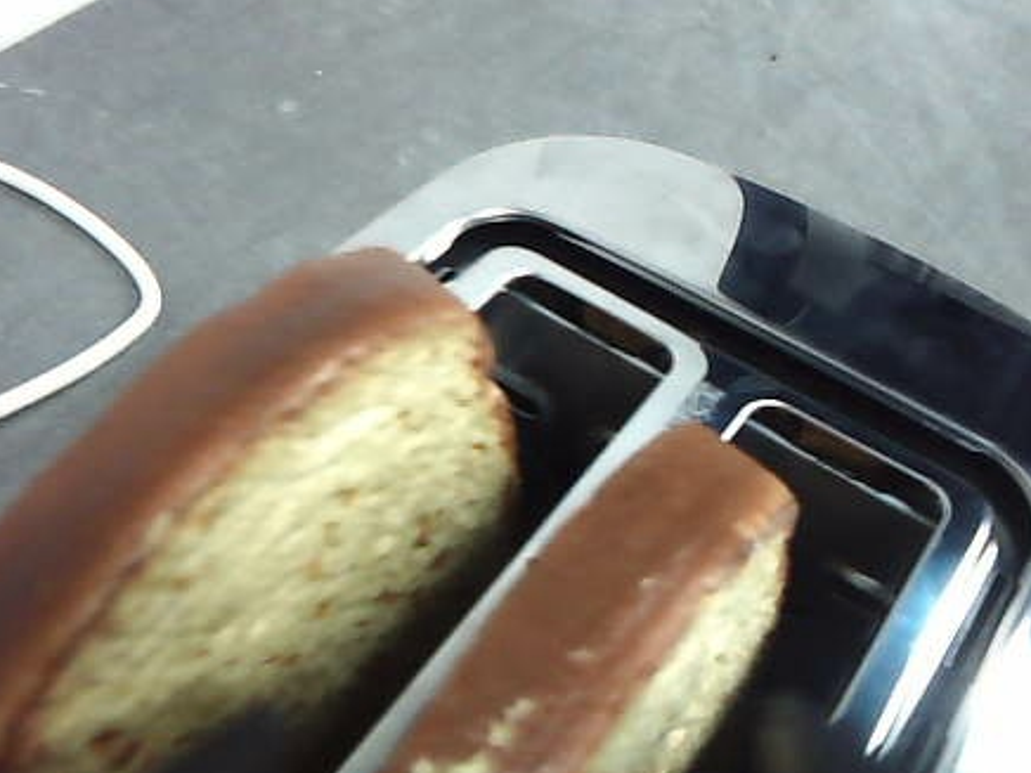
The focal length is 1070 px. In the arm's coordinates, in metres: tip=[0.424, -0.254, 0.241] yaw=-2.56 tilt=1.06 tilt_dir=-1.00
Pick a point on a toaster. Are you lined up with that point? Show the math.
Toaster: at (937, 374)
Where the gripper would land if lowered straight down: (537, 727)
Error right in the image ≈ 0.075 m
Error up in the image ≈ 0.085 m
Image right, in the arm's axes = (cos(yaw), sin(yaw)) = (cos(-2.56), sin(-2.56)) = (-0.836, -0.549)
Image up, in the arm's axes = (-sin(yaw), cos(yaw)) = (0.549, -0.836)
Move = error right · image right + error up · image up = 0.075 · (-0.836, -0.549) + 0.085 · (0.549, -0.836) = (-0.016, -0.112) m
Target = tip + move = (0.424, -0.254) + (-0.016, -0.112) = (0.408, -0.366) m
Length of the move = √((-0.016)² + (-0.112)²) = 0.113 m
Lined up (within 0.02 m)? 0.113 ≥ 0.02, so no
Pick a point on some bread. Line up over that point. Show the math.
Bread: at (585, 731)
Where the gripper would land if lowered straight down: (537, 727)
Error right in the image ≈ 0.005 m
Error up in the image ≈ -0.007 m
Image right, in the arm's axes = (cos(yaw), sin(yaw)) = (cos(-2.56), sin(-2.56)) = (-0.836, -0.549)
Image up, in the arm's axes = (-sin(yaw), cos(yaw)) = (0.549, -0.836)
Move = error right · image right + error up · image up = 0.005 · (-0.836, -0.549) + (-0.007) · (0.549, -0.836) = (-0.008, 0.003) m
Target = tip + move = (0.424, -0.254) + (-0.008, 0.003) = (0.416, -0.251) m
Length of the move = √((-0.008)² + 0.003²) = 0.009 m
Lined up before the move (within 0.02 m)? 0.009 < 0.02, so yes
